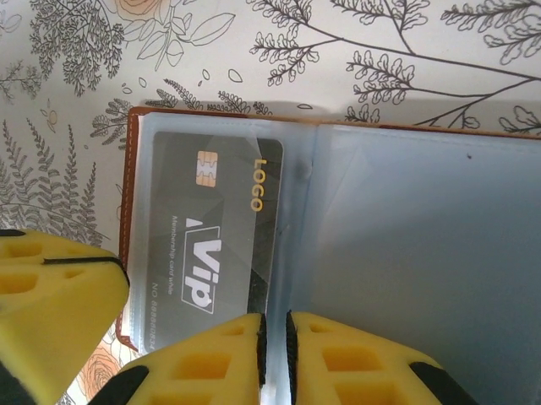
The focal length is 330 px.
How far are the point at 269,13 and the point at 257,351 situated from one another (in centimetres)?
9.8

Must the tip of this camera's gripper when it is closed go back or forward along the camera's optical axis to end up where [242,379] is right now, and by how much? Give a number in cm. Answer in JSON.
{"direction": "back", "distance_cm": 3.5}

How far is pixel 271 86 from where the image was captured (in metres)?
0.11

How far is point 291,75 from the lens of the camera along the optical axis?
102 mm

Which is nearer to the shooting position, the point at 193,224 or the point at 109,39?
the point at 193,224

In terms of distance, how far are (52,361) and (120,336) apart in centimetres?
5.4

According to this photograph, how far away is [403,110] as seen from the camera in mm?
87

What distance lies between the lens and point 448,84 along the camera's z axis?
81 mm

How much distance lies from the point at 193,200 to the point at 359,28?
0.07 meters

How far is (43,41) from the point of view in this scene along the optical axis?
0.17 m

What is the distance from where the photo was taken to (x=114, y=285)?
10.8 cm

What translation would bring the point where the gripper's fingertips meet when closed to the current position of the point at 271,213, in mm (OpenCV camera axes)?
(-2, -32, 2)

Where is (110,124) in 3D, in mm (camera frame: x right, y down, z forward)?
(-74, -35, 149)

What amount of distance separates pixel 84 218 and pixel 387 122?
5.90 inches

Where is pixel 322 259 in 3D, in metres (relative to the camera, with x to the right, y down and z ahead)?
(0.013, 0.015, 0.086)

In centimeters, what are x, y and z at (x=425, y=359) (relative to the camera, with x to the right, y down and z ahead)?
(3.0, 3.1, 6.3)

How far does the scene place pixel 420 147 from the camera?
7.1cm

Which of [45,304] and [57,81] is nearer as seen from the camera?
[45,304]

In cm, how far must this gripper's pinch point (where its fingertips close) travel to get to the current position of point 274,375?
1.6

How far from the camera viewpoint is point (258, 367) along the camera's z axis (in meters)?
0.07

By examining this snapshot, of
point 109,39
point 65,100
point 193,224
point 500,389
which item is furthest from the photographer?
point 65,100

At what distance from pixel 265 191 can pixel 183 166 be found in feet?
0.11

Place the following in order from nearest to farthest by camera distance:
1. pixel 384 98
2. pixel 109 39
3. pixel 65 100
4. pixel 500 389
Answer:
pixel 500 389, pixel 384 98, pixel 109 39, pixel 65 100

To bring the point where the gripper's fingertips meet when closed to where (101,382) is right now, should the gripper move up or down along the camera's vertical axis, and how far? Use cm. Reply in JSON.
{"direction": "down", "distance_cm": 5.7}

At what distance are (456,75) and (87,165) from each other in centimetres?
15.8

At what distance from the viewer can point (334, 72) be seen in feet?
0.31

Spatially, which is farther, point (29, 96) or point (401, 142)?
point (29, 96)
